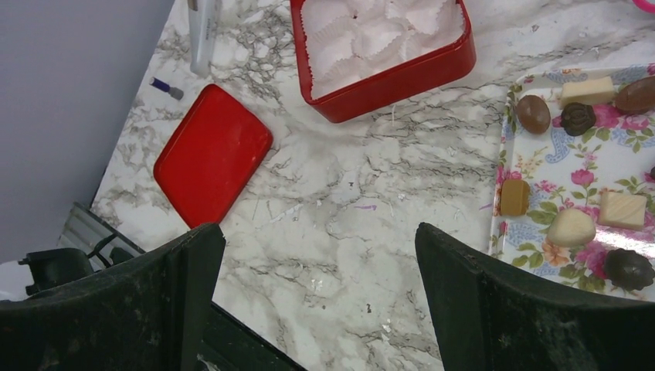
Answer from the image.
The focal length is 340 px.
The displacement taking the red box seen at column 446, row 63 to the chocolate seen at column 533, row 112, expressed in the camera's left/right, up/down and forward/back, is 6cm right, 6cm down and 3cm back.
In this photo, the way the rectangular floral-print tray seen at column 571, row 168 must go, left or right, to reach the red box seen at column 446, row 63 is left.
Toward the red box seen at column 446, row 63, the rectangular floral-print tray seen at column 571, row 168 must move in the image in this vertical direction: up.
